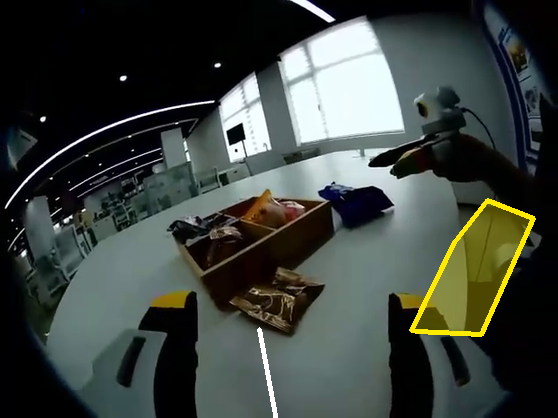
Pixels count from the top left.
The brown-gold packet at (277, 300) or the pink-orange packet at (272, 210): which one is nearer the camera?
The brown-gold packet.
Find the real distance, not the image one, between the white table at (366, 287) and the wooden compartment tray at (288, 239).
10.7cm.
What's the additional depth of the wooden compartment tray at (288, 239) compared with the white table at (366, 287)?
6.3cm.
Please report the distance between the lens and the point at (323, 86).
222.8cm.
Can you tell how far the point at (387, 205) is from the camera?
28.9cm.
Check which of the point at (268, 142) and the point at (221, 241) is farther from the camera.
The point at (268, 142).
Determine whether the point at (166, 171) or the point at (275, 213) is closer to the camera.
The point at (275, 213).
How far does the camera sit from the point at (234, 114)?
372.9cm.
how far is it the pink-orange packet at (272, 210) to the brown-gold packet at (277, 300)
12.2cm.
